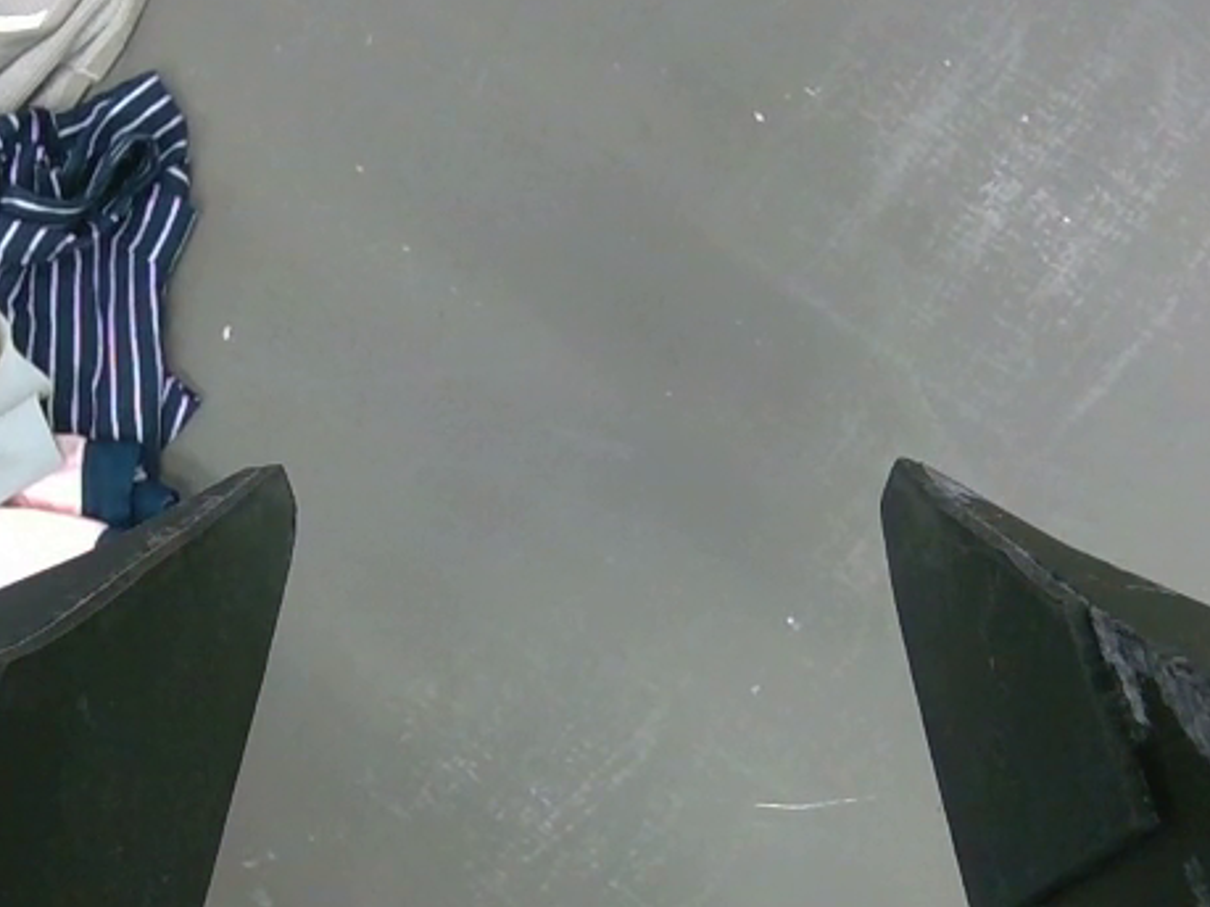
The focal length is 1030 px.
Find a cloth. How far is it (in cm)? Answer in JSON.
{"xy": [72, 201], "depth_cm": 27.7}
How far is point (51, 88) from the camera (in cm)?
30.8
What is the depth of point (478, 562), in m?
0.30
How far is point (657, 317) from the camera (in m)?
0.29
